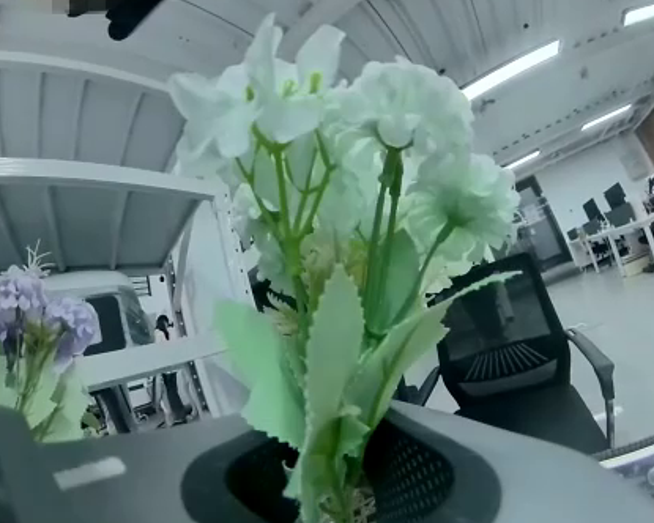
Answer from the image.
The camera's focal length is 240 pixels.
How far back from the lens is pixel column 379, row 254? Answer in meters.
It's 0.090m away.
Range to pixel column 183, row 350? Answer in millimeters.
Roughly 427mm.
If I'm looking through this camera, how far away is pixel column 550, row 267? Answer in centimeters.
Roughly 352.3cm from the viewpoint.
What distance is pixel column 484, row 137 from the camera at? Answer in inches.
It's about 118.0in away.
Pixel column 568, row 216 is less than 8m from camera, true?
yes
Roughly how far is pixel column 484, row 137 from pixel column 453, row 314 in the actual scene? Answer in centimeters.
It comes to 352.5cm.
